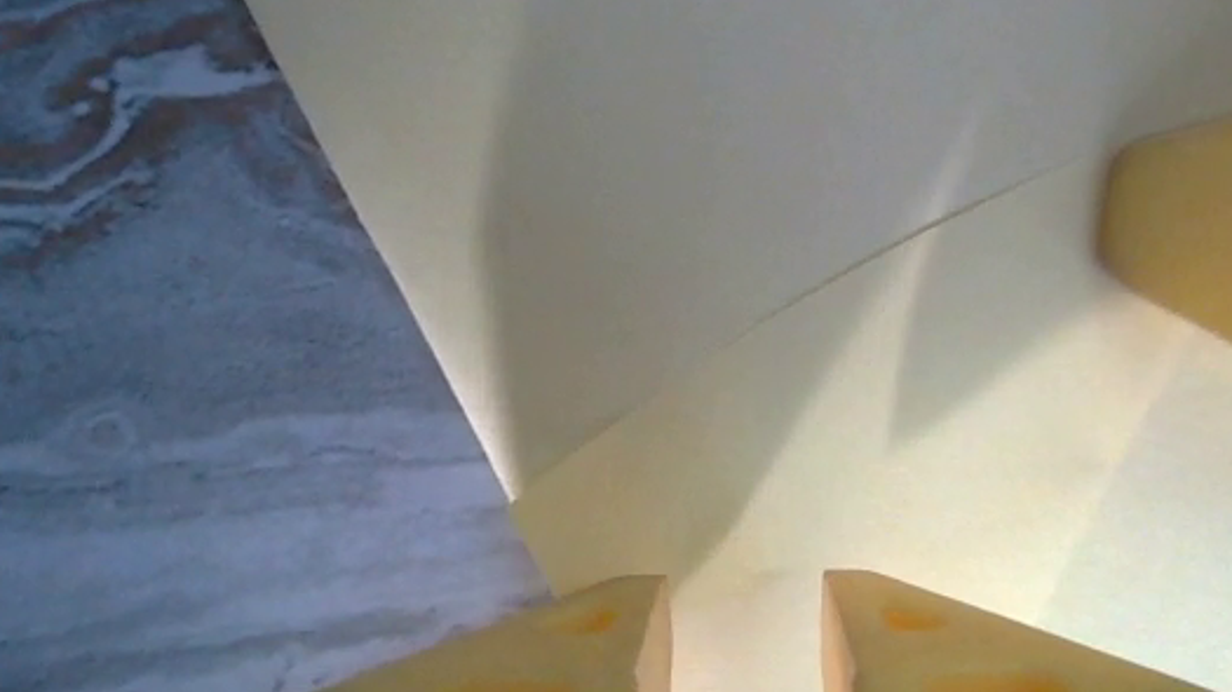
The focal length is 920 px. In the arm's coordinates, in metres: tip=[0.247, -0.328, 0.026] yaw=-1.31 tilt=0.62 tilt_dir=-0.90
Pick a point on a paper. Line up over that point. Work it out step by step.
Paper: at (655, 10)
Going straight down, the gripper lands at: (693, 580)
Error right in the image ~ -0.004 m
Error up in the image ~ 0.060 m
Image right, in the arm's axes = (cos(yaw), sin(yaw)) = (cos(-1.31), sin(-1.31)) = (0.258, -0.966)
Image up, in the arm's axes = (-sin(yaw), cos(yaw)) = (0.966, 0.258)
Move = error right * image right + error up * image up = -0.004 * (0.258, -0.966) + 0.060 * (0.966, 0.258) = (0.057, 0.019) m
Goal = tip + move = (0.247, -0.328) + (0.057, 0.019) = (0.304, -0.309) m
Distance to move = sqrt(0.057**2 + 0.019**2) = 0.060 m
Lined up to begin with (within 0.02 m)? 0.060 >= 0.02, so no
